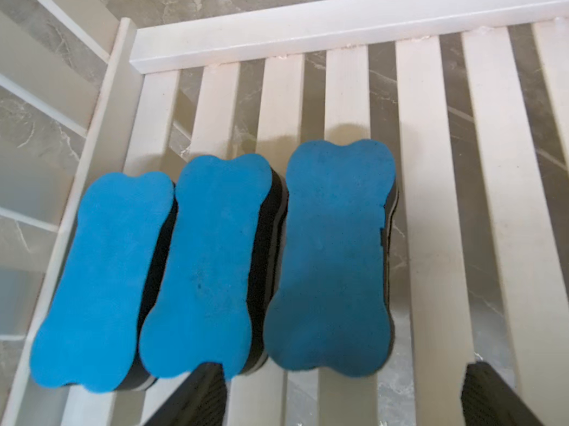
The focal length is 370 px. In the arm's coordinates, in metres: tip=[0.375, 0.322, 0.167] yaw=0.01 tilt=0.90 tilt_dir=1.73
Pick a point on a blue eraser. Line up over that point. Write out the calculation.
Blue eraser: pixel (328, 321)
Spot straight below the gripper: (344, 380)
Error right in the picture ~ -0.005 m
Error up in the picture ~ 0.015 m
Picture right, in the arm's axes = (cos(yaw), sin(yaw)) = (cos(0.01), sin(0.01)) = (1.000, 0.010)
Picture up, in the arm's axes = (-sin(yaw), cos(yaw)) = (-0.010, 1.000)
Move = error right * picture right + error up * picture up = -0.005 * (1.000, 0.010) + 0.015 * (-0.010, 1.000) = (-0.005, 0.015) m
New position = tip + move = (0.375, 0.322) + (-0.005, 0.015) = (0.370, 0.337) m
Distance to move = sqrt((-0.005)**2 + 0.015**2) = 0.016 m
Lined up already (within 0.02 m)? 0.016 < 0.02, so yes
